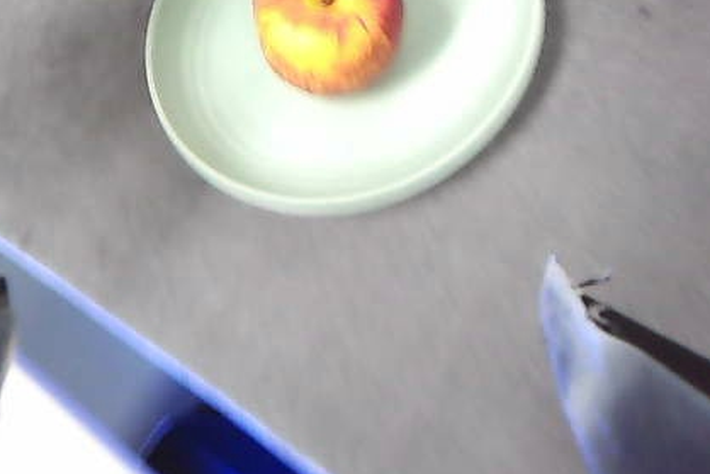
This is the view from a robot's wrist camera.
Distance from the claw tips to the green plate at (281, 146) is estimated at 25.3 centimeters.
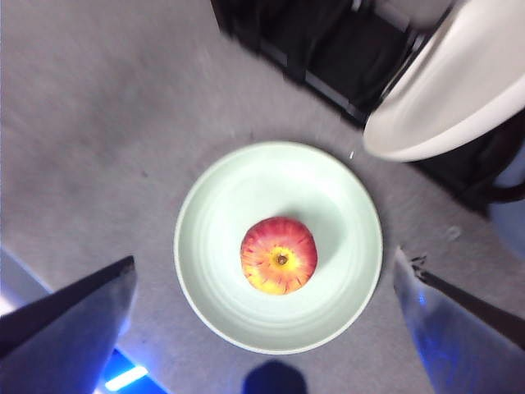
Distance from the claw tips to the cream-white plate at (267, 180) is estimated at 25.4 centimeters.
